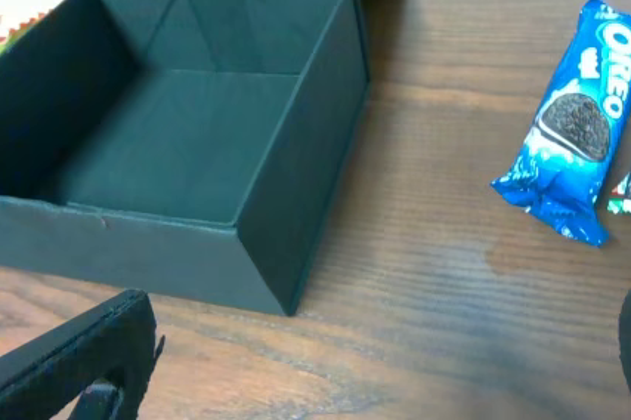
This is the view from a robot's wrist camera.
Input: Sideways adjustment for the box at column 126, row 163?
Output: 169mm to the left
Input: Sideways adjustment for the blue Oreo packet at column 553, row 181?
Output: 81mm to the right
Input: How much distance separates the camera from the blue Oreo packet at column 553, row 181?
Output: 226mm
Input: Along the direction of approach, how far does the box lie ahead of the tips?
Output: 211mm
